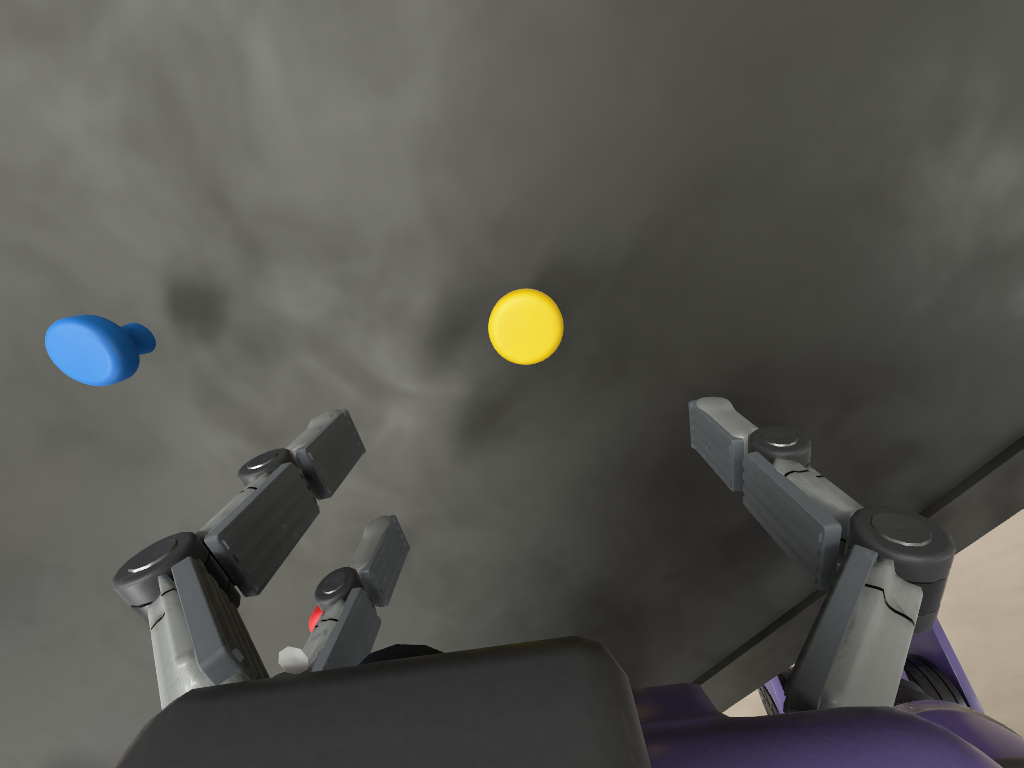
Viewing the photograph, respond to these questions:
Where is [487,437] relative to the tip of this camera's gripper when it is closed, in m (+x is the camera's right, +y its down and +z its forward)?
(-0.021, 0.002, 0.061)

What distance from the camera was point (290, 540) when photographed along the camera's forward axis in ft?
0.338

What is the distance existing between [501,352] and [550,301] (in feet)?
0.091

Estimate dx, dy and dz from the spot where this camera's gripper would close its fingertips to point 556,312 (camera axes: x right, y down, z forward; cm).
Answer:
(1.0, -5.6, -1.0)

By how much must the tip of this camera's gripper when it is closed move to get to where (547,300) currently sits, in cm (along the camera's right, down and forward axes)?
(0.7, -6.1, -1.1)

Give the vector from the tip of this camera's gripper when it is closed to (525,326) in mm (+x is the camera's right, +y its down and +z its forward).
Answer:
(-2, -51, -9)

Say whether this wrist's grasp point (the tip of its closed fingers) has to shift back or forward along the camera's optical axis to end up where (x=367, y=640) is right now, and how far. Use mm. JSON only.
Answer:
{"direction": "back", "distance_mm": 23}

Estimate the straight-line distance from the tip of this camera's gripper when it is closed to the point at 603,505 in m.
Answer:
0.104

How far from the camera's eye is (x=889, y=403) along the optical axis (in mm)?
200

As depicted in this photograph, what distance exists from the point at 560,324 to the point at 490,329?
27 mm

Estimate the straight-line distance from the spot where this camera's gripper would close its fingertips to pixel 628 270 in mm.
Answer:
99

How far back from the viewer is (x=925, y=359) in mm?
190

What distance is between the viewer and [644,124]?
0.504ft

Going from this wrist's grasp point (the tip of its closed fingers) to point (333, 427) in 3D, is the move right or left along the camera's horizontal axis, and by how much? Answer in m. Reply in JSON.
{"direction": "left", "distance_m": 0.071}

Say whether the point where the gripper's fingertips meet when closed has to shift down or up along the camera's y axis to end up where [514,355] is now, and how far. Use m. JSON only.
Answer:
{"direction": "up", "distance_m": 0.040}

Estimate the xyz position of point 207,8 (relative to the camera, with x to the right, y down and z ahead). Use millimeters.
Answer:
(-117, -145, 142)

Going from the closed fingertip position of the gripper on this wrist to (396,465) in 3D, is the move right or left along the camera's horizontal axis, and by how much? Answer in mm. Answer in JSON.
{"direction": "left", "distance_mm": 76}

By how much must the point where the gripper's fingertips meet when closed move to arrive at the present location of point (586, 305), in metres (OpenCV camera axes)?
(0.030, -0.068, 0.031)

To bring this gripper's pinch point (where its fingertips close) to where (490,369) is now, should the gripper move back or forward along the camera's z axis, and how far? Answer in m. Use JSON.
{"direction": "forward", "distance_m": 0.045}

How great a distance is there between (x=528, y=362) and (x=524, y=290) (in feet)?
0.093
